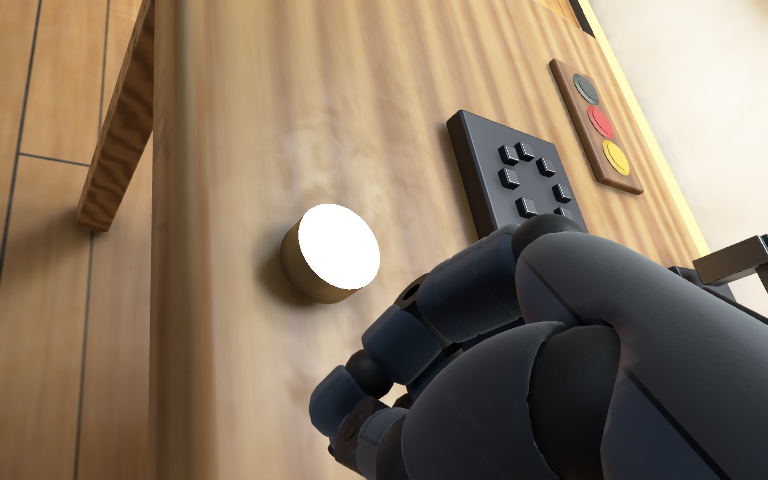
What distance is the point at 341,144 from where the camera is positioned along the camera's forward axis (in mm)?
363

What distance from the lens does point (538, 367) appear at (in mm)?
72

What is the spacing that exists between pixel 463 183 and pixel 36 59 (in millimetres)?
1055

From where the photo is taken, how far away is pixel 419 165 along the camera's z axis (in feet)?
1.335

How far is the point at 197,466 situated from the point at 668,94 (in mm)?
3338

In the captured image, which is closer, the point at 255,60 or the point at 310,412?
the point at 310,412

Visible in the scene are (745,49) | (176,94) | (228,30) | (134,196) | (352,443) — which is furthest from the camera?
(745,49)

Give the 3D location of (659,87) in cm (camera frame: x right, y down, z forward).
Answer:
(161.9, -89.6, 296.5)

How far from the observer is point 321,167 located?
342mm

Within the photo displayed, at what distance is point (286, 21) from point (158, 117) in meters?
0.124

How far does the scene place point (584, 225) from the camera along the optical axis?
481 millimetres

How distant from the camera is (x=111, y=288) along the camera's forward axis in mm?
937

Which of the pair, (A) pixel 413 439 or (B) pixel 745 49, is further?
(B) pixel 745 49

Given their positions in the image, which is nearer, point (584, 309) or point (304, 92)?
point (584, 309)

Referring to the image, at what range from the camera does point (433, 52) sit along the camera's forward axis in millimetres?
503

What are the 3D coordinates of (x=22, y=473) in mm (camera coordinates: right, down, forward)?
(-538, 347, 750)

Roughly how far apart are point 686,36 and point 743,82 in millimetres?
451

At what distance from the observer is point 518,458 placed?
70 millimetres

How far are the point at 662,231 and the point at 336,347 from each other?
533 millimetres

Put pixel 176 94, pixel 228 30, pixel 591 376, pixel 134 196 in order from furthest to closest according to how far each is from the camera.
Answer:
pixel 134 196 > pixel 228 30 > pixel 176 94 > pixel 591 376

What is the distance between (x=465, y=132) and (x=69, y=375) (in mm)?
785

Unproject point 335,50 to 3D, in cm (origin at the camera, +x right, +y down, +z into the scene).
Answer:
(-3.9, -15.4, 40.9)

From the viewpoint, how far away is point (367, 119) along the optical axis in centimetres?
39.4
